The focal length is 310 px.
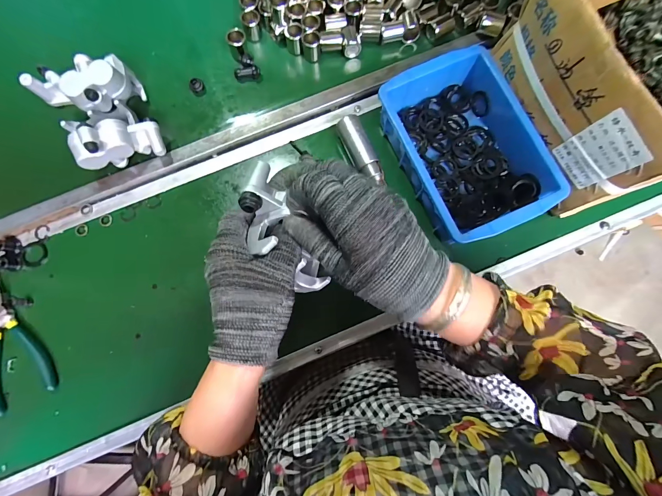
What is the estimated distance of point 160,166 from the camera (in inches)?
15.55

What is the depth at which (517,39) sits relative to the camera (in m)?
0.34

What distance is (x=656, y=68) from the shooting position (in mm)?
369

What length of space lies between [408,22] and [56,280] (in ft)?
1.82

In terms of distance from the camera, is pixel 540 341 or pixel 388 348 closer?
pixel 540 341

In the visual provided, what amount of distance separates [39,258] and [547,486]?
53.4 cm

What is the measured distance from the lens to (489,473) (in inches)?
6.63

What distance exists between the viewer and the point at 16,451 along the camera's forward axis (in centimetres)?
34.6

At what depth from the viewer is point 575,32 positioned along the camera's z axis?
0.887 ft

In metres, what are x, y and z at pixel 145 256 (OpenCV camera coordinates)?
(-0.231, 0.011, 0.386)

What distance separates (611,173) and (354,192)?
0.26m

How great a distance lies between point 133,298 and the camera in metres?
0.38

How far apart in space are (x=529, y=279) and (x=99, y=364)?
124.6cm

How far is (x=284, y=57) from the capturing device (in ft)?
1.51

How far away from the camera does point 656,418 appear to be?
0.19 m

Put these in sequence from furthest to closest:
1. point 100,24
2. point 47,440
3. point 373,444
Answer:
point 100,24 > point 47,440 > point 373,444

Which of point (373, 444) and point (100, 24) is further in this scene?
point (100, 24)

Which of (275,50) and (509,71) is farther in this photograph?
(275,50)

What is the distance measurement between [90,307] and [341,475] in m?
0.35

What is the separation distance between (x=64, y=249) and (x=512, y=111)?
22.22 inches

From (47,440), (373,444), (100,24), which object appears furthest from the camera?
(100,24)

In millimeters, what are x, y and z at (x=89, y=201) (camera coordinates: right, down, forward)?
(-305, -59, 392)

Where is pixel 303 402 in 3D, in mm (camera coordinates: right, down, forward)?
(-34, 191, 384)
